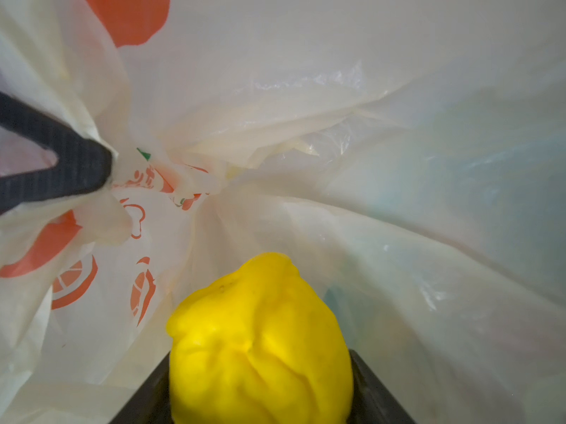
Query: From where this photo was taken, how far away is the surface at (11, 230)?
Result: 65 millimetres.
Query: At what distance from the camera does the surface at (15, 184) appear?
Result: 64 millimetres.
Query: Would you say the surface at (295, 330) sits under 50 millimetres away from the camera? Write 1 for yes and 0 for no.
Result: 0
Query: Camera-to-surface at (30, 110) range?
Result: 62 millimetres.
Query: What's the distance to the surface at (244, 398) from the camera position?
Result: 65 millimetres.
Query: Camera distance of the surface at (228, 399)?
Result: 64 millimetres.
Query: camera to the surface at (27, 183) distance pls
Result: 65 millimetres.
Query: How far apart are the surface at (30, 110) and the surface at (11, 230) in real space, point to point?
Result: 34 millimetres.
